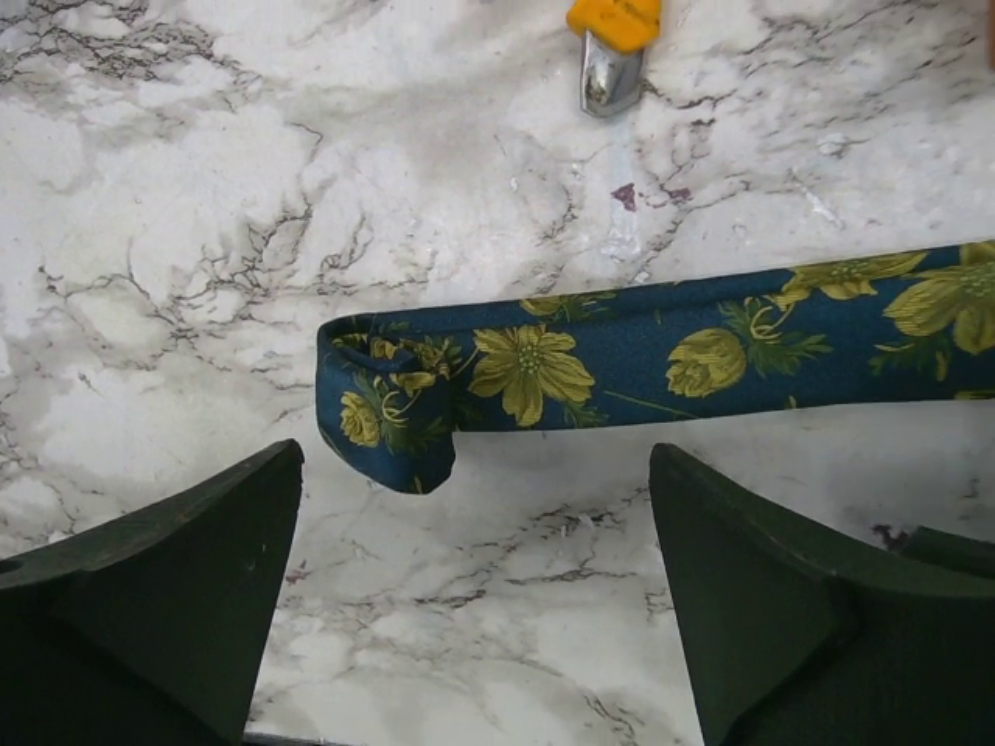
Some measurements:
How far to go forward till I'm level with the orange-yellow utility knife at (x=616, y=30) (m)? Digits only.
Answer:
0.113
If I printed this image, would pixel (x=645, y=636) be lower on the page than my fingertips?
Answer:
yes
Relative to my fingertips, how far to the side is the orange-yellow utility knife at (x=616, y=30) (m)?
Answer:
0.041 right
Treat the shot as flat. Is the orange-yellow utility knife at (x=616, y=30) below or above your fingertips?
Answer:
above
